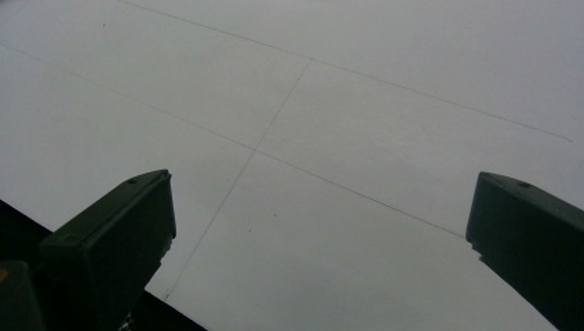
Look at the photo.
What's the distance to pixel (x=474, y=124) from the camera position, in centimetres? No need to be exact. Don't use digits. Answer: Twenty-one centimetres
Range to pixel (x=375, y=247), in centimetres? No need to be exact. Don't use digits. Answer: Eighteen centimetres
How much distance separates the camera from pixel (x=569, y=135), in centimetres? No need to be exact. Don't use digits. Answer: Twenty centimetres
